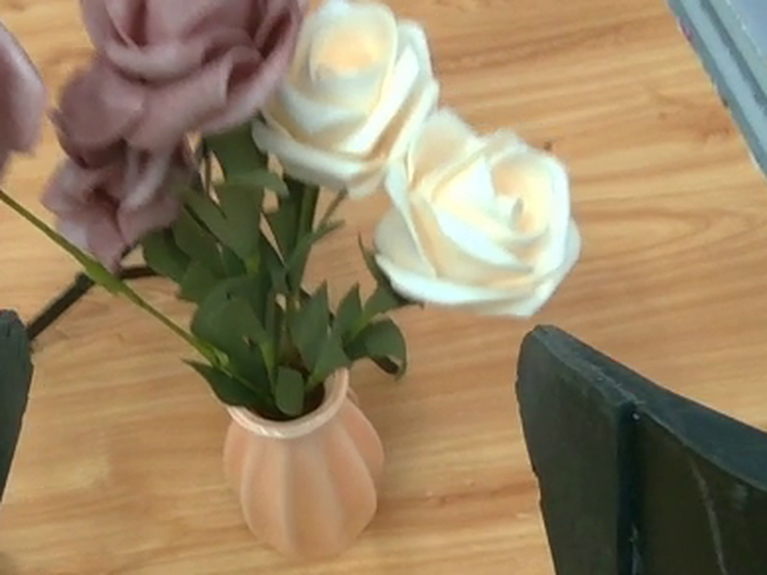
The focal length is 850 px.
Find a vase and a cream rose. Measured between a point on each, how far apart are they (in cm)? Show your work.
Vase: pixel (302, 463), depth ≈ 26.0 cm
Cream rose: pixel (476, 231), depth ≈ 18.0 cm
Gap across the image ≈ 8.1 cm
Depth gap = 26.0 − 18.0 = 8.0 cm
Total distance = √(gap across the image² + depth gap²) = √(8.1² + 8.0²) = 11.4 cm
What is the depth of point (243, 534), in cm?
35.4
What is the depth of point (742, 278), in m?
0.402
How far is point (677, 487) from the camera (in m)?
0.084
